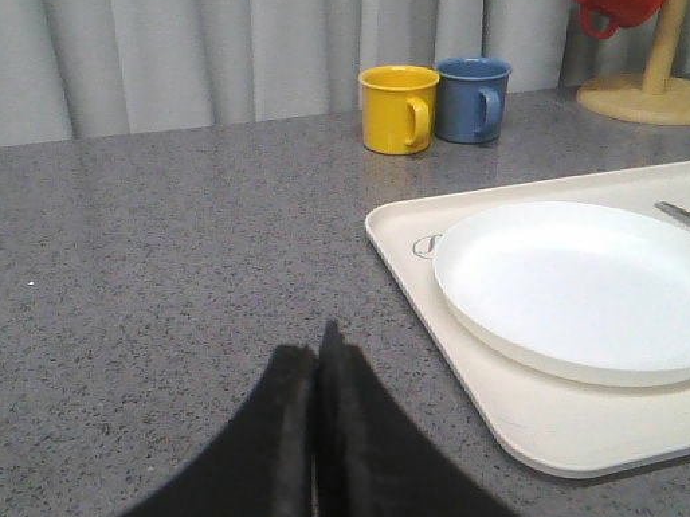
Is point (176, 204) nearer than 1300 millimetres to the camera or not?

Yes.

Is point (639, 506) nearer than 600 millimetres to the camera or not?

Yes.

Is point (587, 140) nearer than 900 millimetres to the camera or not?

Yes.

